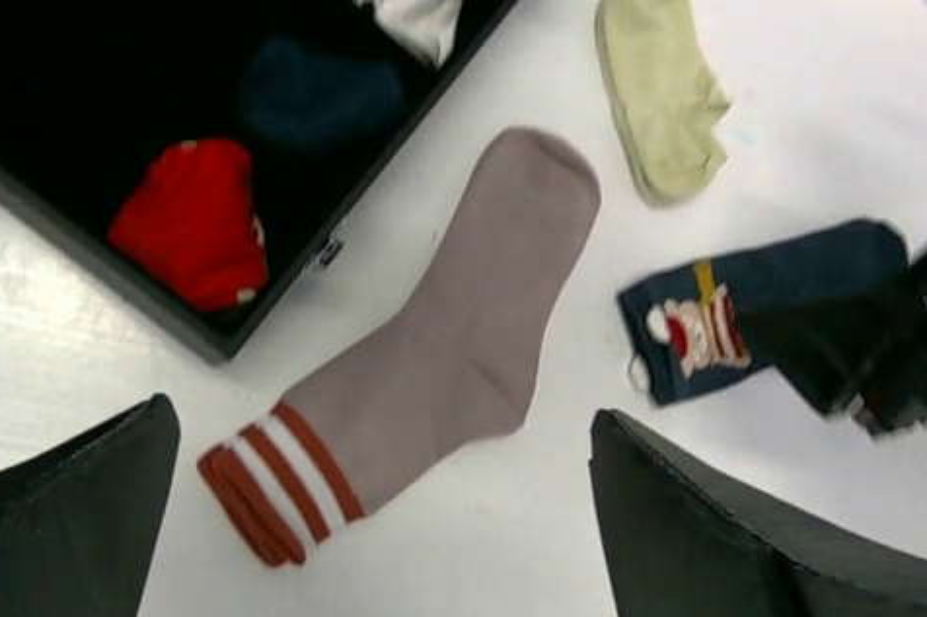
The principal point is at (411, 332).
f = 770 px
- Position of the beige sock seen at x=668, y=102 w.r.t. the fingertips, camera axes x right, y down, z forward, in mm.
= (170, -164, 335)
